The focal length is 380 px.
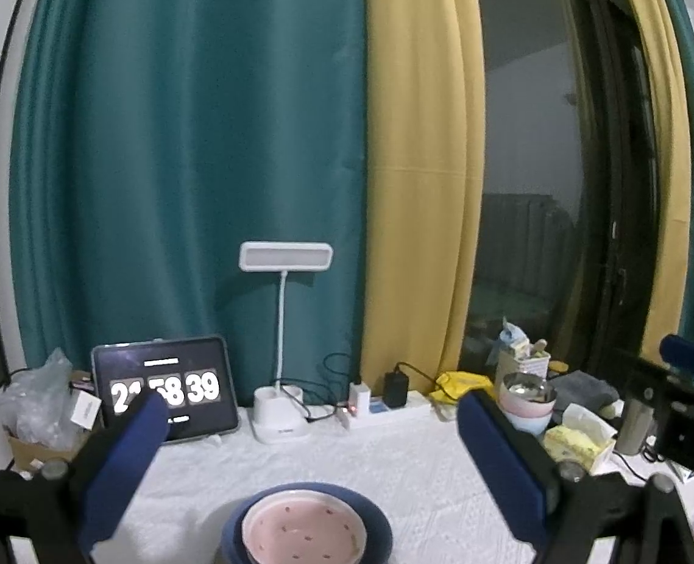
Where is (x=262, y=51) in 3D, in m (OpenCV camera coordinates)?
(-0.134, -0.394, 0.536)

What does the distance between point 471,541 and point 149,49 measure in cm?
89.4

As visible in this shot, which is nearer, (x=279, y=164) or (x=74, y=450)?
(x=74, y=450)

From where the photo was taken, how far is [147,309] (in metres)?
0.59

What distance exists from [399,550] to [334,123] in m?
0.68

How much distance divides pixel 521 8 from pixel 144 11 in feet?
4.66

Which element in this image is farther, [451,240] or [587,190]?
[587,190]

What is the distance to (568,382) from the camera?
2.366 feet

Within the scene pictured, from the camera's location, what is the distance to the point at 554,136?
1.22 m

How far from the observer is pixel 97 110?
1.551 feet

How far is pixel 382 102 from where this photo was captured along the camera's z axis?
2.032 ft

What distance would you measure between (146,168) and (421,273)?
52.9 cm

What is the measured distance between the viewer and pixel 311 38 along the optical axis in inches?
22.09

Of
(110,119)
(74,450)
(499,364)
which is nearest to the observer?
(74,450)

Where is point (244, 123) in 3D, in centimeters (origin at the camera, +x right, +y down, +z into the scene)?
(-16.9, -27.1, 57.5)

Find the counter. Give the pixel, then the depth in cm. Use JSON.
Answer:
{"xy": [434, 480], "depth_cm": 52.5}

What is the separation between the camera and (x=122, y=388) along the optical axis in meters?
0.51

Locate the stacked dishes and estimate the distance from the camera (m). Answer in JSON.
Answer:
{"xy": [306, 549], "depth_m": 0.315}

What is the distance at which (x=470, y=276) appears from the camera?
2.403 ft
